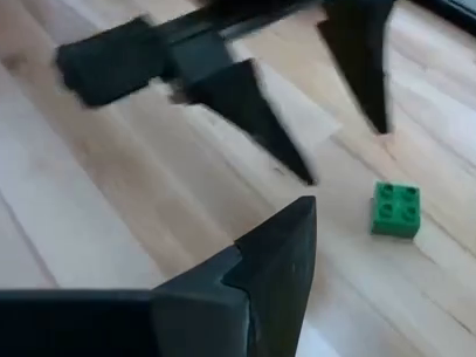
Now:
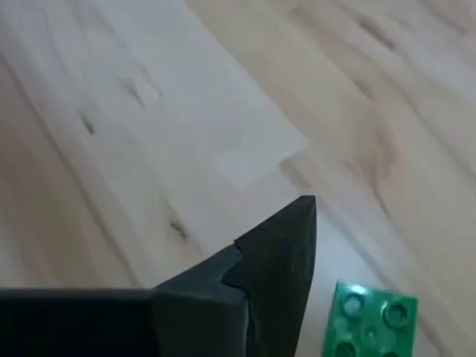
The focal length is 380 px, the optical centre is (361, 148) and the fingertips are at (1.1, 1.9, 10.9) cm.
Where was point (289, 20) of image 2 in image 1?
[320, 61]
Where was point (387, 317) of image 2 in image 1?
[405, 194]
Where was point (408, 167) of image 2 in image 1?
[404, 138]
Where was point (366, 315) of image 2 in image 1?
[395, 193]
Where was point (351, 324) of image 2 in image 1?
[388, 198]
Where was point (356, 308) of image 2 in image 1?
[389, 191]
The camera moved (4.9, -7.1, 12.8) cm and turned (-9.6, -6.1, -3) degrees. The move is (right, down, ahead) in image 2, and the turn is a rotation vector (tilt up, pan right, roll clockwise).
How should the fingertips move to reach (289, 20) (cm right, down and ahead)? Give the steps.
In image 1: (320, 61)
Lens distortion: small
With the camera's turn undone = (320, 61) rotated by (9.6, 6.1, 3) degrees = (366, -10)
Parallax in x = 366 - 289 = 77 px
Pixels from centre = 366 - 361 = 5 px
Depth = (focal length · move right - pixels from centre · move ahead) / parallax = (380 · 4.9 - 5 · 12.8) / 77 = (1862 - 64) / 77 = 1798 / 77 = 23.4 cm
Right of the camera = (x - centre x) · depth / focal length = (289 - 361) · 23.4 / 380 = -4.4 cm
Down from the camera = (y - centre y) · depth / focal length = (20 - 148) · 23.4 / 380 = -7.9 cm
From the fingertips = (right, down, depth) - fingertips = (-4.4, -7.9, 23.4) - (1.1, 1.9, 10.9) = (-5.5, -9.8, 12.5) cm
Would closing now pinch that exact spot? no
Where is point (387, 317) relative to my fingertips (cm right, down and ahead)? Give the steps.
In image 1: (405, 194)
Lens distortion: small
With the camera's turn undone = (405, 194) rotated by (9.6, 6.1, 3) degrees = (445, 134)
Parallax in y = 134 - 317 = -183 px
Pixels from centre = 134 - 148 = -14 px
Depth = (focal length · move down - pixels from centre · move ahead) / parallax = (380 · (-7.1) - (-14) · 12.8) / (-183) = (-2698 - (-179.2)) / (-183) = -2518.8 / (-183) = 13.8 cm
Right of the camera = (x - centre x) · depth / focal length = (387 - 361) · 13.8 / 380 = 0.9 cm
Down from the camera = (y - centre y) · depth / focal length = (317 - 148) · 13.8 / 380 = 6.1 cm
From the fingertips = (right, down, depth) - fingertips = (0.9, 6.1, 13.8) - (1.1, 1.9, 10.9) = (-0.2, 4.2, 2.9) cm
Would closing now pinch that exact spot? no
